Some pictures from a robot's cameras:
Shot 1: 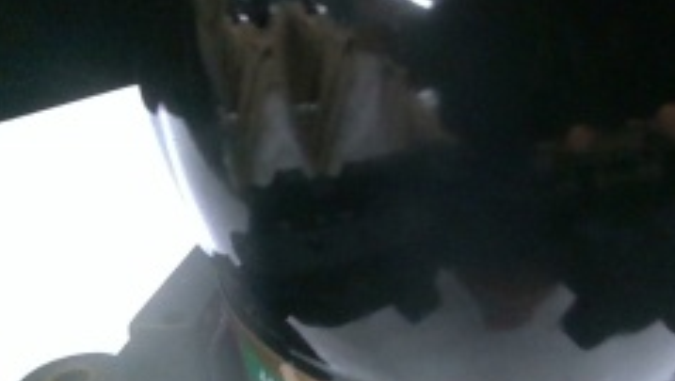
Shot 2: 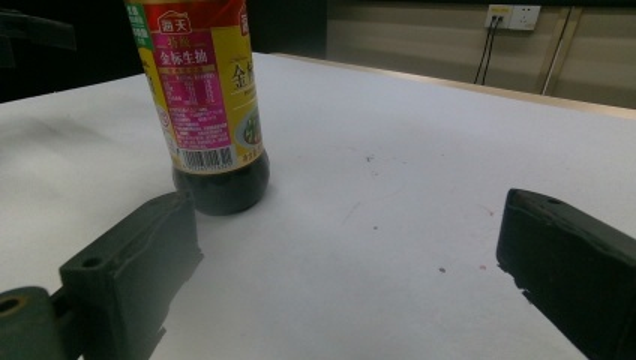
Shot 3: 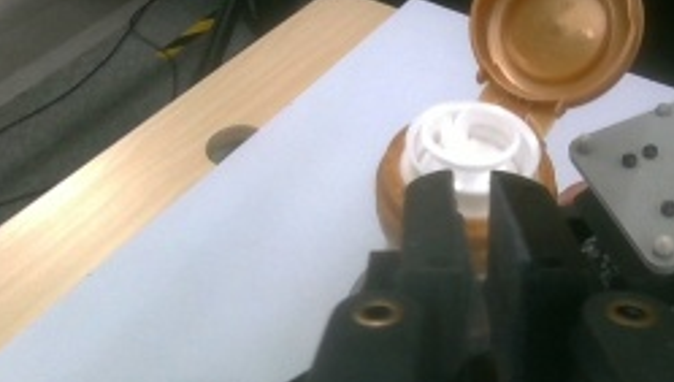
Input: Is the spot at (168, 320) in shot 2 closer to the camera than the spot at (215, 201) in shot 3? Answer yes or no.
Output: Yes.
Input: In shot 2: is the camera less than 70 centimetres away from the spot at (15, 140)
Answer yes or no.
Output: Yes.
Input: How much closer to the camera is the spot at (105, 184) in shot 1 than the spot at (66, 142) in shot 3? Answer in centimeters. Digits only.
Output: 112.8
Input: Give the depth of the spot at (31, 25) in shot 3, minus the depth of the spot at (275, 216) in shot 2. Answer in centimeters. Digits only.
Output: 157.2
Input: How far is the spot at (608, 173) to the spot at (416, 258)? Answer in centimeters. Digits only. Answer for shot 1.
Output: 1.5
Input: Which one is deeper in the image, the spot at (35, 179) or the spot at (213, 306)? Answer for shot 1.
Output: spot at (35, 179)
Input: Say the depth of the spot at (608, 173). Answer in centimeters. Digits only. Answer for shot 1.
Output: 4.1
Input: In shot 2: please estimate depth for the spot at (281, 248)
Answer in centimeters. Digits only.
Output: 19.7
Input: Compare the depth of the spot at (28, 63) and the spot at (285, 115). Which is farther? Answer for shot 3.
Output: spot at (28, 63)
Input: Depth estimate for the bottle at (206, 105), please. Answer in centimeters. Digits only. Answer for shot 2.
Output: 17.8
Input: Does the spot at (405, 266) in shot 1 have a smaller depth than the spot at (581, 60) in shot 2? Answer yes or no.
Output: Yes.
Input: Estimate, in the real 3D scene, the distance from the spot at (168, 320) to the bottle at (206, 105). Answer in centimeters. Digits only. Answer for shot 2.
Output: 11.2
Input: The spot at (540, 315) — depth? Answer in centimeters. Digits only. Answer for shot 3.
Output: 7.4
